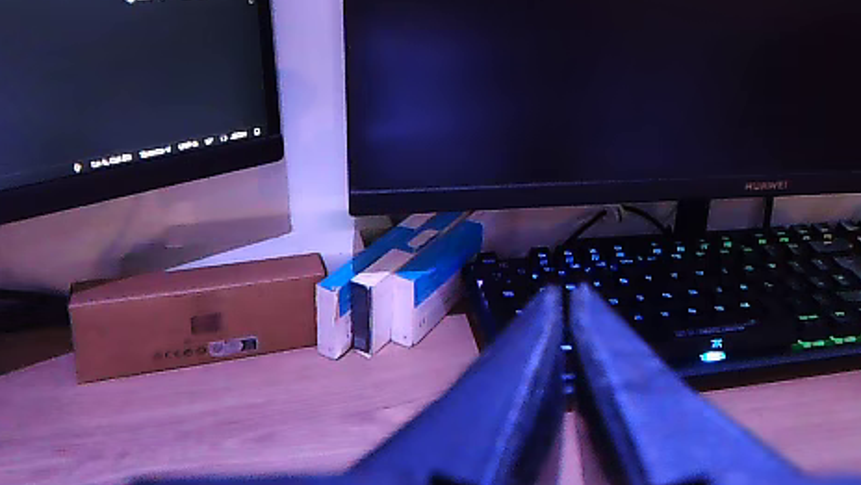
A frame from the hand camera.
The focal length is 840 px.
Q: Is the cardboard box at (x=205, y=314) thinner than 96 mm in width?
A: Yes
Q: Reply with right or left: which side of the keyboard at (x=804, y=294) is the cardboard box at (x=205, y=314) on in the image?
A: Left
